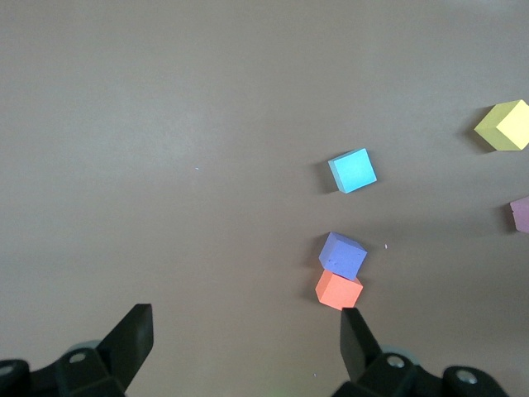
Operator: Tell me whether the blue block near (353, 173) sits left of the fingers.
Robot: No.
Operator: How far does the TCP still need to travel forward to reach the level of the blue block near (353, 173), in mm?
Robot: 403 millimetres.
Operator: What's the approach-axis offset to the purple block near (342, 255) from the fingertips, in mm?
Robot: 408 millimetres.
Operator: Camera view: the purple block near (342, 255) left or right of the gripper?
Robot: Right.
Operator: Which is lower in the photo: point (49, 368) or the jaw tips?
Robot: Point (49, 368).
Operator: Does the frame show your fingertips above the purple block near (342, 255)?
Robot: No.
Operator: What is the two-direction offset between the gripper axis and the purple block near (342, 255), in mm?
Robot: Right: 145 millimetres; down: 71 millimetres.
